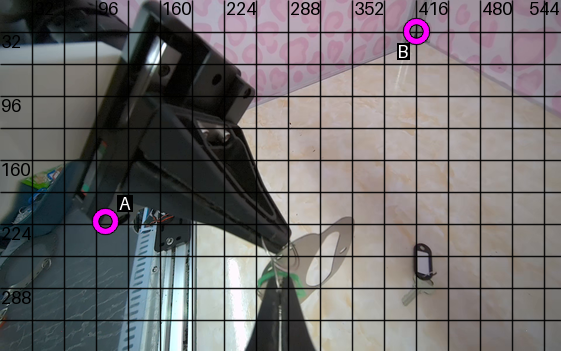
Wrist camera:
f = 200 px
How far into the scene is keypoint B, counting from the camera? Its depth is about 60.0 centimetres.
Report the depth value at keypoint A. About 9.9 centimetres.
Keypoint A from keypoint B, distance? Somewhere around 83.5 centimetres.
